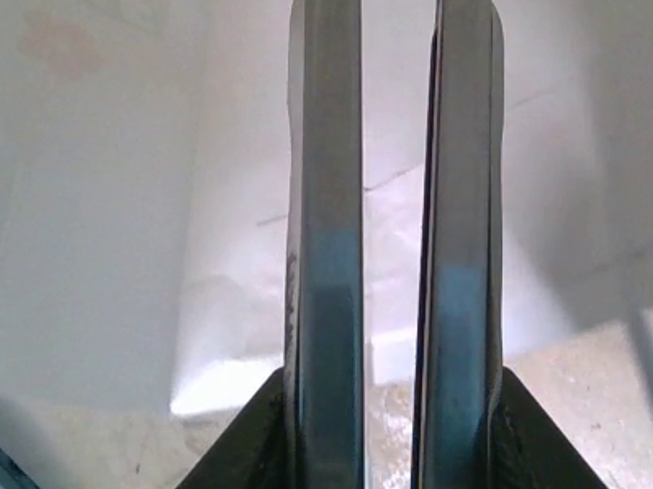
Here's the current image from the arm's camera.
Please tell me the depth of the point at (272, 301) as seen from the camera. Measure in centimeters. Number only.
29
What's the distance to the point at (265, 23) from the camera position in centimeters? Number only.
28
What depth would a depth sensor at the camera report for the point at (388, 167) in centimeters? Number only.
25
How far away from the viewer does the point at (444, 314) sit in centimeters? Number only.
8
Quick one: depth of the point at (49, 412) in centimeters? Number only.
40
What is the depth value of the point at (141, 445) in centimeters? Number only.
35
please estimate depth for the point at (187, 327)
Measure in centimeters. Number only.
31
